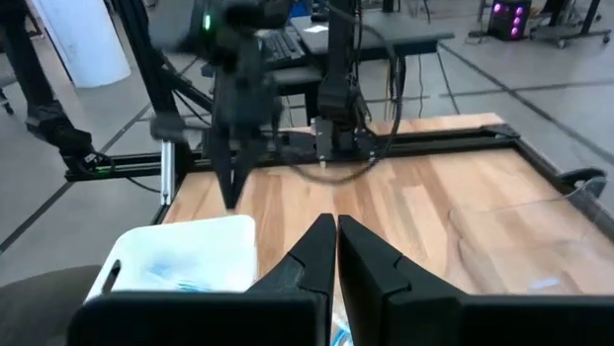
The estimated depth of the spot at pixel 165,195 from the camera is 63cm.
The depth of the spot at pixel 450,47 is 430cm.
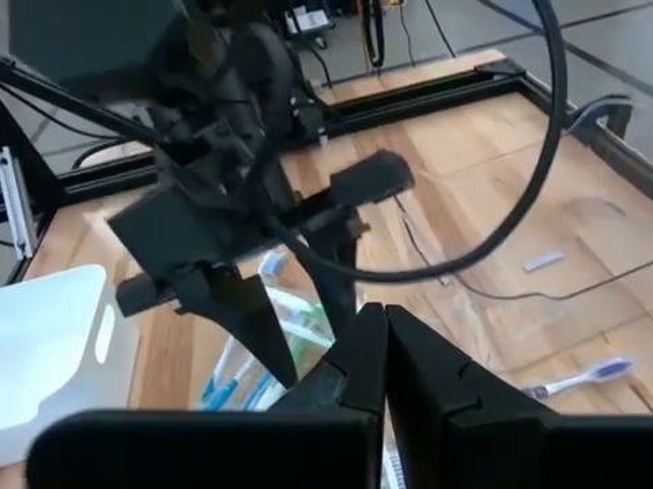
The estimated depth of the spot at pixel 49,251 from the camera is 59cm.
The depth of the spot at pixel 301,270 is 47cm.
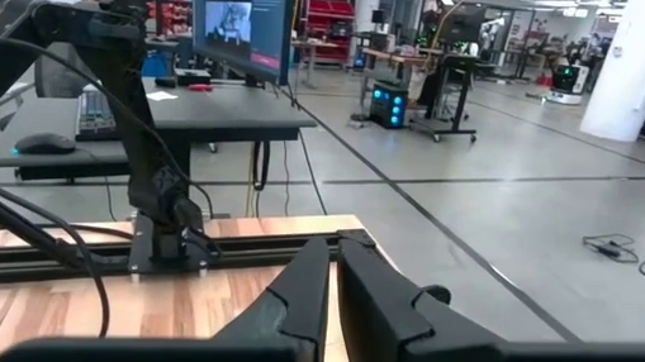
The estimated depth of the spot at pixel 544,86 from the camera is 651cm.
The depth of the spot at pixel 361,182 is 352cm.
